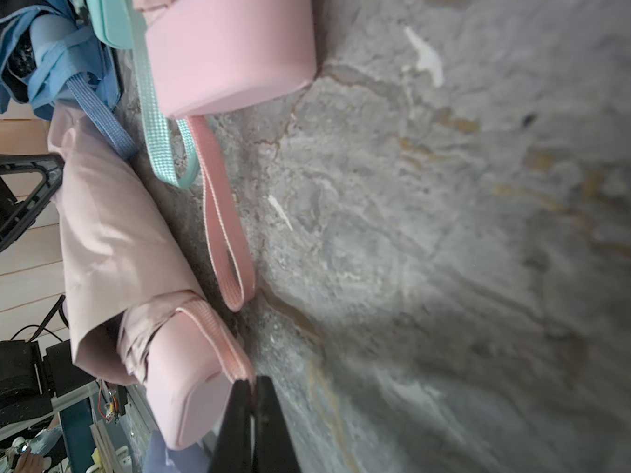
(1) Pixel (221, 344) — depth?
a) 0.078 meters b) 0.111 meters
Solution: b
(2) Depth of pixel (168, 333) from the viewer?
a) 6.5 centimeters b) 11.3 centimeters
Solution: b
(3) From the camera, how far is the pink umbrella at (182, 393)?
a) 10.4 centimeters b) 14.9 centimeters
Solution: a
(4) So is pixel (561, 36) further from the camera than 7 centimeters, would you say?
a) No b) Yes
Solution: a
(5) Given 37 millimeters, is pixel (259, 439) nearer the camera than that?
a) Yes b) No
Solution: b
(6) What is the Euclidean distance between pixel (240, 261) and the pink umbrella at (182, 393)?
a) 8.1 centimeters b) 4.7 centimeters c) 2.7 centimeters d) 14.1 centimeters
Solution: b
